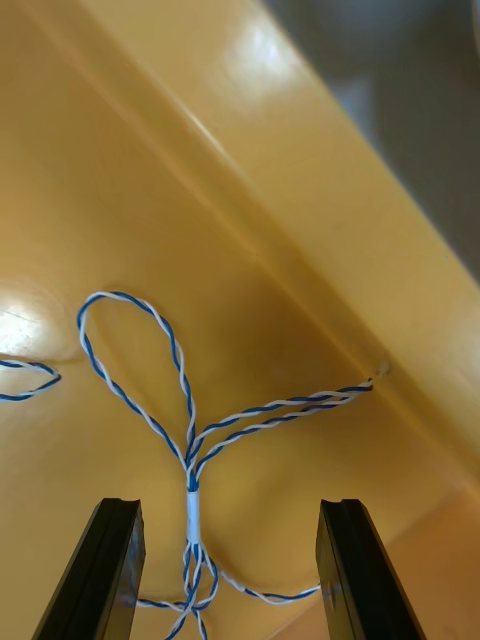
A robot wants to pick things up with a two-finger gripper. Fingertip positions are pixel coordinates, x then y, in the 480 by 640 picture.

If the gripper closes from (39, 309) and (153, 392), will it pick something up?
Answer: No

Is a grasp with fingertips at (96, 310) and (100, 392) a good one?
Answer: No

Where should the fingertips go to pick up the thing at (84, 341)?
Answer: [[57, 366], [139, 339]]

